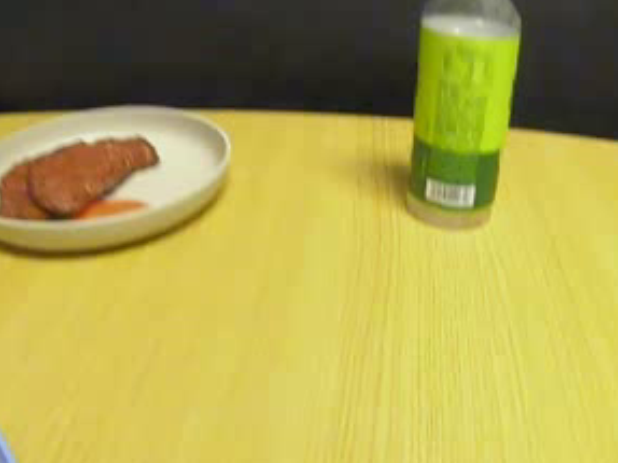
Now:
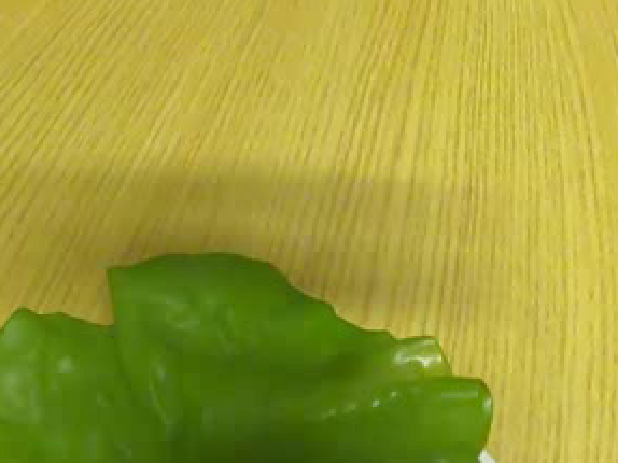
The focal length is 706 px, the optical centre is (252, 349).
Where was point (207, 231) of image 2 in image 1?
out of view
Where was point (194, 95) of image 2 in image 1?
[223, 361]
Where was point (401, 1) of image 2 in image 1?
[368, 269]
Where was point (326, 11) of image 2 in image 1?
[312, 284]
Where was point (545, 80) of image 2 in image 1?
[483, 323]
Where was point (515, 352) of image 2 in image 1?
out of view
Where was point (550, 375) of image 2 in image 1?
out of view
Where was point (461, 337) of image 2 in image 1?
out of view
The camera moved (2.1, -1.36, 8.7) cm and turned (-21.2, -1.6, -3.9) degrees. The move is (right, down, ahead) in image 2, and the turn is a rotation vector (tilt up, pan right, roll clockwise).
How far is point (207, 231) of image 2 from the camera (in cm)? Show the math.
Same point in image 1: out of view, so can't triangulate
Estimated depth ~ 22.1 cm
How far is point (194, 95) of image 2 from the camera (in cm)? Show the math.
Same point in image 1: (223, 361)
Lens distortion: too large to triangulate
Estimated depth ~ 25.4 cm
